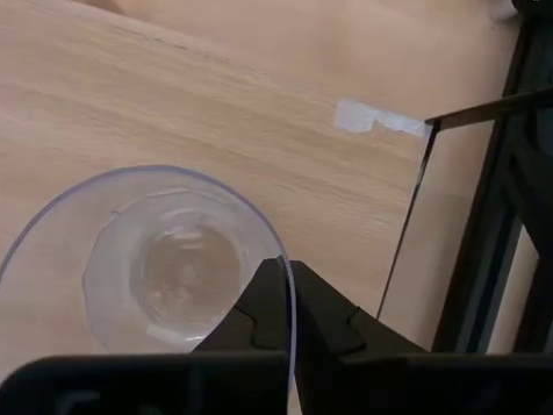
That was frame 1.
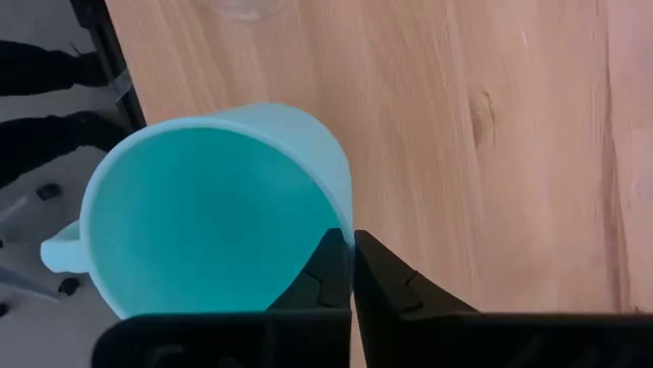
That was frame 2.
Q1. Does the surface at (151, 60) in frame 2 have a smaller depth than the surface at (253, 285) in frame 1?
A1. No

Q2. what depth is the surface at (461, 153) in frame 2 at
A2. 20.2cm

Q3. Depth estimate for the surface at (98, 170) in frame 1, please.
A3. 16.0cm

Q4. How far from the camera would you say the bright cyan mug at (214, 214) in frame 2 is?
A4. 14.7cm

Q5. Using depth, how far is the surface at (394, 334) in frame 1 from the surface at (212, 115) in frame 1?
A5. 12.9cm

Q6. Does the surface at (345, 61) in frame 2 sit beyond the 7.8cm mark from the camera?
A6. Yes

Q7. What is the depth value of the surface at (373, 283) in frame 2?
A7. 7.6cm

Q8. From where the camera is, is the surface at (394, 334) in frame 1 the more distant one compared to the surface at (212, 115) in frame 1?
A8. No

